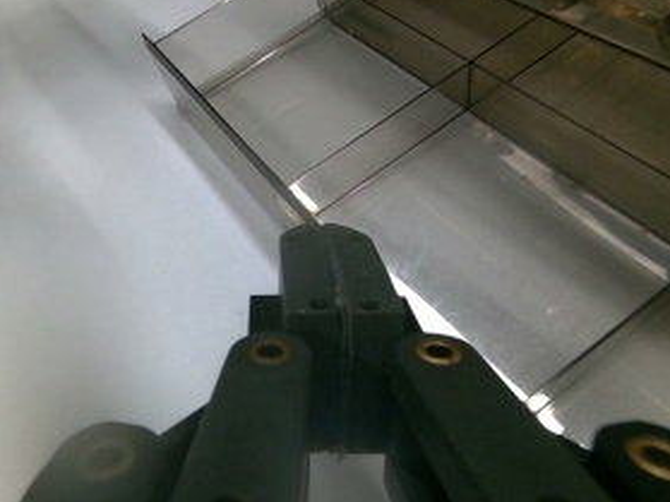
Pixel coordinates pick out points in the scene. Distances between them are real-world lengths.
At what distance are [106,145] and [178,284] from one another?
0.071 metres

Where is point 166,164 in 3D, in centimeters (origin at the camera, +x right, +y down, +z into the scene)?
(-5.7, -2.9, 17.0)

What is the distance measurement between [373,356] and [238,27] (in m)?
0.180

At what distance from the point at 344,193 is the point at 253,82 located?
2.56 inches

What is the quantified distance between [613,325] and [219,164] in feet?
0.383

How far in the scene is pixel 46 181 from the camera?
174 mm

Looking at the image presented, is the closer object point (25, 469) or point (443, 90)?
point (25, 469)

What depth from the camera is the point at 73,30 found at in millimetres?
228

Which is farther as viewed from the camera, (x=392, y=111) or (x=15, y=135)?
(x=15, y=135)

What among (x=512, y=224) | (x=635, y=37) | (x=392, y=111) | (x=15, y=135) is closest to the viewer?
(x=635, y=37)

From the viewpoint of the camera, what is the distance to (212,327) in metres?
0.135

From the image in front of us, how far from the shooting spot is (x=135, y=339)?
0.136 metres

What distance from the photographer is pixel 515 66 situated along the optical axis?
0.165m

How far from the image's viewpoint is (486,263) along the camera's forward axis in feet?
0.444

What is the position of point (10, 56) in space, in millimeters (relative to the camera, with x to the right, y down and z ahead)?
(-151, -91, 224)

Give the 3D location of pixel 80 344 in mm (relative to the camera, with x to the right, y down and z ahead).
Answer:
(-70, 26, 137)

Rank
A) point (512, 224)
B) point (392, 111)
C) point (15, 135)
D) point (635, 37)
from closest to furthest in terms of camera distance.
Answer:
point (635, 37) → point (512, 224) → point (392, 111) → point (15, 135)

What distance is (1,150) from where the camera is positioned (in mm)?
187

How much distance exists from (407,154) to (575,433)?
0.084m

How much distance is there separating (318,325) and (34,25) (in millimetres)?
254

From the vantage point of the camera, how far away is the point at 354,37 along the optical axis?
19.2 cm

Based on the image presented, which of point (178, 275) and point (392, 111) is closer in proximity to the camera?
point (178, 275)

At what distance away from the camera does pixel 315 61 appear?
188 mm
